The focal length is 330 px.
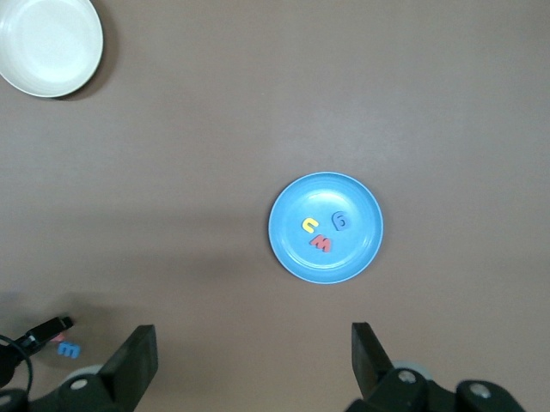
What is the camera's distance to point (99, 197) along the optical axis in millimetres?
607

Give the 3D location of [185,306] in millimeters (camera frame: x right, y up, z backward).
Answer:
(-172, -187, -624)

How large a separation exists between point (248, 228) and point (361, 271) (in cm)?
21.9

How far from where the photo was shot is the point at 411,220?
593mm

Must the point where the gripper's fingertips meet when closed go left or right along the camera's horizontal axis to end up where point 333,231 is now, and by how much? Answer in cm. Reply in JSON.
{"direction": "right", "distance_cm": 11.1}

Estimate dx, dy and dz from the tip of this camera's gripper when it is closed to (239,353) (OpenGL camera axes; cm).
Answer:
(-6.1, -21.8, -46.6)

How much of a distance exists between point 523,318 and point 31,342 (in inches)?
34.02

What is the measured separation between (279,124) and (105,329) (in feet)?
1.666

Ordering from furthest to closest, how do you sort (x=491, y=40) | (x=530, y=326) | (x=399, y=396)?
(x=530, y=326) > (x=491, y=40) > (x=399, y=396)

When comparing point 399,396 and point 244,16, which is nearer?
point 399,396

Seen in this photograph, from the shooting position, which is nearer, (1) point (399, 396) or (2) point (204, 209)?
(1) point (399, 396)

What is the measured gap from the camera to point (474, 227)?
0.591 meters

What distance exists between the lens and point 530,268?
596mm

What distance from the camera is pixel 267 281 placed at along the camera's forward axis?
0.613 metres

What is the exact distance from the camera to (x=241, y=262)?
61.1 centimetres

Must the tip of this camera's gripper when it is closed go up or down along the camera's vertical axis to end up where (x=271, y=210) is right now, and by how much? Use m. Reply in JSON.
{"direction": "up", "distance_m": 0.054}

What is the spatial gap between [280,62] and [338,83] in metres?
0.106

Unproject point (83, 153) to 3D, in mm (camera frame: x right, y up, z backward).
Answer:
(-350, 99, -599)

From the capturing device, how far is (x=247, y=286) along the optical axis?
0.616m

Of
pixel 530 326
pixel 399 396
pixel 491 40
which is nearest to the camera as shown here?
pixel 399 396

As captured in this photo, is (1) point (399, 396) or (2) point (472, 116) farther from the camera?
(2) point (472, 116)

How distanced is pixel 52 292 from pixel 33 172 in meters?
0.229

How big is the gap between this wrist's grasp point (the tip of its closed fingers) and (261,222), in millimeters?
440

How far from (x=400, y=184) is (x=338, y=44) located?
26.6cm

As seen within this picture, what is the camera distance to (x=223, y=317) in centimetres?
62.3

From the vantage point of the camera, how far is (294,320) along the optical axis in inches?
24.40

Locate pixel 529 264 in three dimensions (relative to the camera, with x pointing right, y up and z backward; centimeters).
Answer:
(45.7, -10.4, -59.5)
